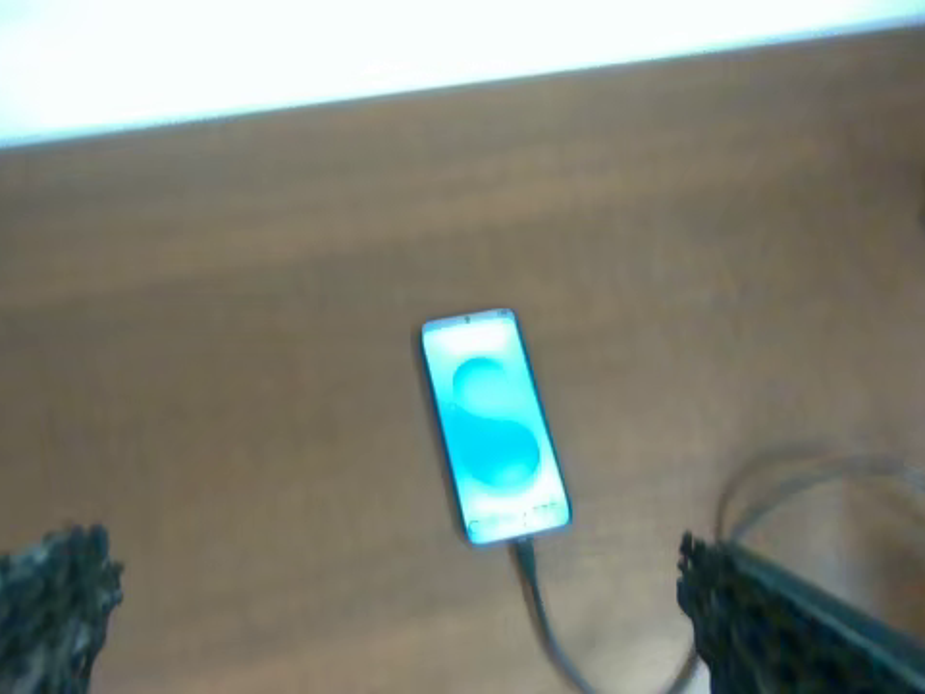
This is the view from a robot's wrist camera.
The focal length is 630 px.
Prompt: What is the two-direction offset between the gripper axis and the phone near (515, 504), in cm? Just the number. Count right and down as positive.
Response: (7, 21)

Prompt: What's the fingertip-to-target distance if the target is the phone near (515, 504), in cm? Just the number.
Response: 35

